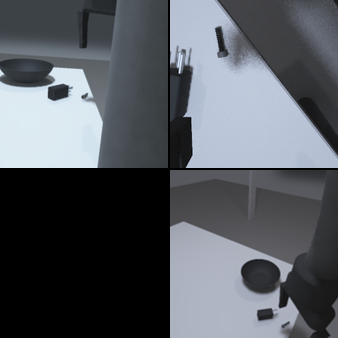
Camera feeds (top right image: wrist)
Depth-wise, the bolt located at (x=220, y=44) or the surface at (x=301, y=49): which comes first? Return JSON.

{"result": "bolt located at (x=220, y=44)"}

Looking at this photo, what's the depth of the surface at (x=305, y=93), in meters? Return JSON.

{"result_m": 1.09}

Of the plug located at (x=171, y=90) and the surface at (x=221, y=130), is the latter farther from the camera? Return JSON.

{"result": true}

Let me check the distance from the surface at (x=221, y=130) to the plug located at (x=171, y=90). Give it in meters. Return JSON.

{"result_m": 0.07}

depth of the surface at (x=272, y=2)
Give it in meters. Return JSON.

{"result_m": 1.01}

